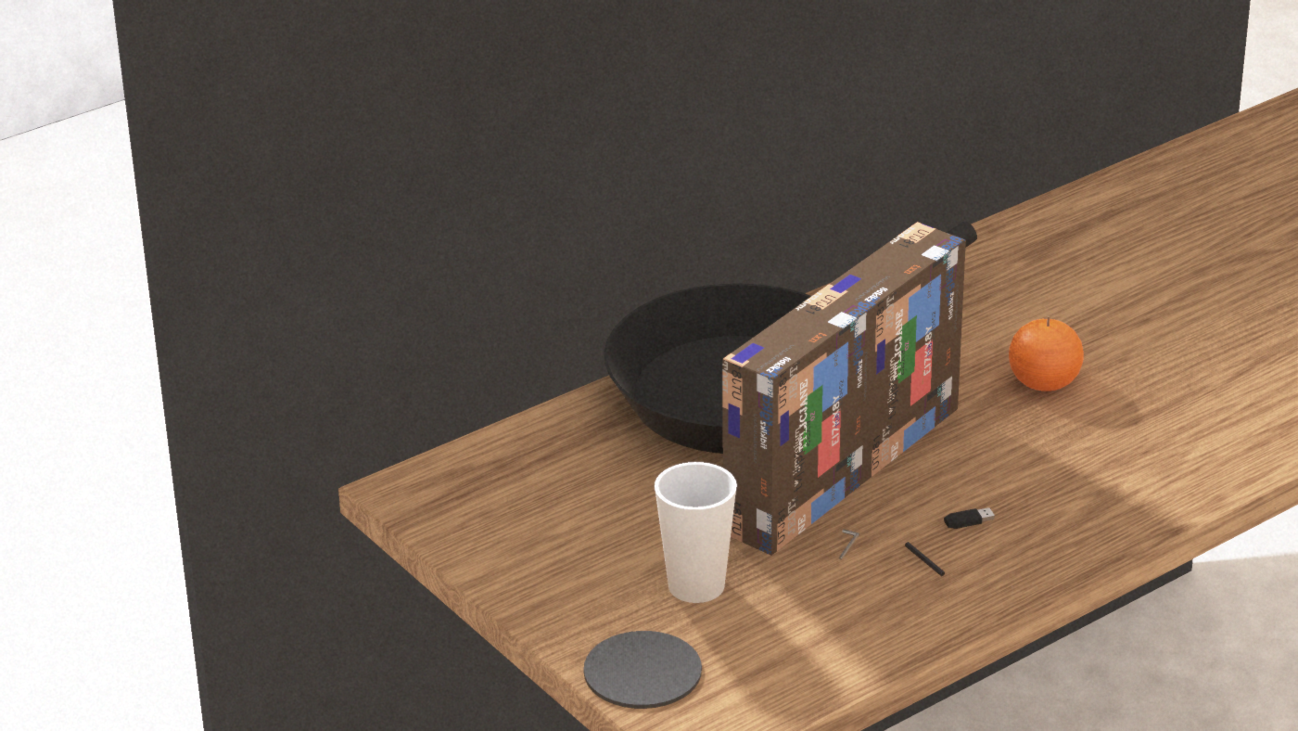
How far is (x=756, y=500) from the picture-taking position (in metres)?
2.499

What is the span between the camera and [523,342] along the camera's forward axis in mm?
3086

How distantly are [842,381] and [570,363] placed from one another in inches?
26.53

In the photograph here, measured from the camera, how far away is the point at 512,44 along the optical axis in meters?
2.902

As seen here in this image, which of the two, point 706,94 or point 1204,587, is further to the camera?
point 1204,587

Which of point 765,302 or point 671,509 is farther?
point 765,302

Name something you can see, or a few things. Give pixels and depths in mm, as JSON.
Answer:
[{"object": "box", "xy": [843, 385], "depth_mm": 2517}, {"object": "coaster", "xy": [642, 669], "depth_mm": 2388}]

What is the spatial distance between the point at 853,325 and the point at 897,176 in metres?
0.856

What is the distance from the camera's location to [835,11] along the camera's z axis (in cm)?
315.4

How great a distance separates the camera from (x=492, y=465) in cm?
263.7

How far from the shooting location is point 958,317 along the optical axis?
2.640 meters

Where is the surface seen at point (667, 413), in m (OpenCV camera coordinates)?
(0.016, 0.043, 2.694)

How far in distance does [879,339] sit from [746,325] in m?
0.281

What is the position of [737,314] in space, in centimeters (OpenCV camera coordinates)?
(8.3, -4.7, 280.1)

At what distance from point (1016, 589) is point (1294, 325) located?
0.503 m

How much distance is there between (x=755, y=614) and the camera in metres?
2.452

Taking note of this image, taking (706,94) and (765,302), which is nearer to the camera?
(765,302)

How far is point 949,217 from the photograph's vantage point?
3411 mm
